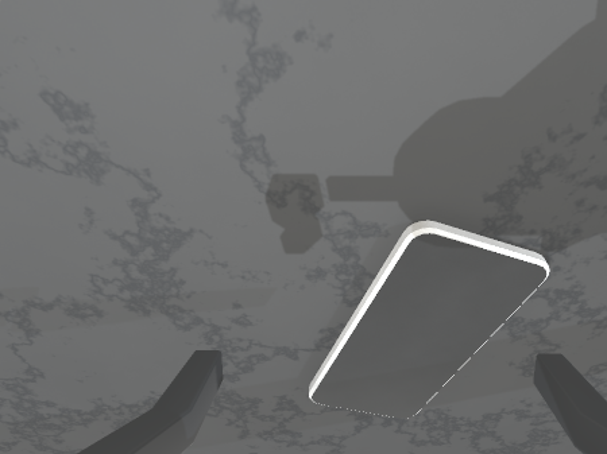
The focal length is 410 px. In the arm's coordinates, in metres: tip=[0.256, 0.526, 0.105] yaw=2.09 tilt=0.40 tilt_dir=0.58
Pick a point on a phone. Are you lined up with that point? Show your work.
Phone: pixel (425, 318)
Going straight down, the gripper lands at: (368, 240)
Offset right in the image: about 0.031 m
Offset up in the image: about -0.047 m
Image right, in the arm's axes = (cos(yaw), sin(yaw)) = (cos(2.09), sin(2.09)) = (-0.496, 0.868)
Image up, in the arm's axes = (-sin(yaw), cos(yaw)) = (-0.868, -0.496)
Move = offset right * image right + offset up * image up = 0.031 * (-0.496, 0.868) + (-0.047) * (-0.868, -0.496) = (0.025, 0.050) m
Target = tip + move = (0.256, 0.526) + (0.025, 0.050) = (0.281, 0.576) m
Distance to move = sqrt(0.025^2 + 0.050^2) = 0.056 m
Lined up (within 0.02 m)? 0.056 >= 0.02, so no
